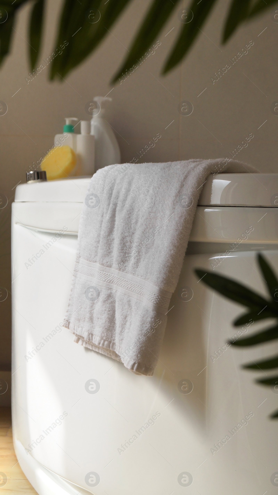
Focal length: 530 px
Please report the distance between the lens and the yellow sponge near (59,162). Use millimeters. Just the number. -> 1397
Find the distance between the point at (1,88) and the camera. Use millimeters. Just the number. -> 1540
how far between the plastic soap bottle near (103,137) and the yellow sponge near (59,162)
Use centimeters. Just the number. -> 16.6
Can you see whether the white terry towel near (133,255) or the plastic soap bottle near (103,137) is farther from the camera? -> plastic soap bottle
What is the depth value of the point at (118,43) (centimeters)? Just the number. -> 153.6
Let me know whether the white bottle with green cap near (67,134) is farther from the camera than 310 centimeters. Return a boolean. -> False
